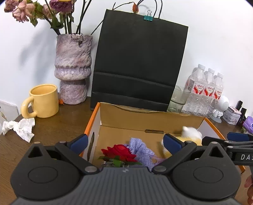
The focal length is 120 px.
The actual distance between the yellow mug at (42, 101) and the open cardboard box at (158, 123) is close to 33.2cm.
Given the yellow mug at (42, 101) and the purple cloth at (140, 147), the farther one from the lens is the yellow mug.
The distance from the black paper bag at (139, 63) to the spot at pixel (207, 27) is 38.5cm.
